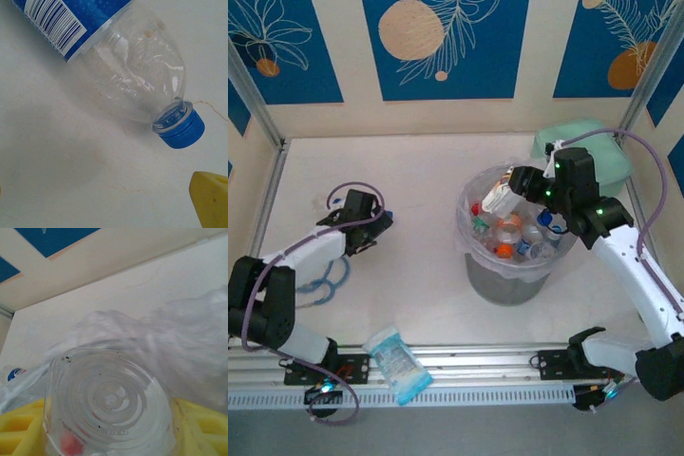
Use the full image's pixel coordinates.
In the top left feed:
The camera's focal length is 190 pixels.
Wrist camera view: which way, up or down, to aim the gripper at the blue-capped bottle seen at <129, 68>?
up
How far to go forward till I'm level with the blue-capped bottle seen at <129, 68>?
3.8 cm
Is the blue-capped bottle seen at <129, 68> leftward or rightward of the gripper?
right
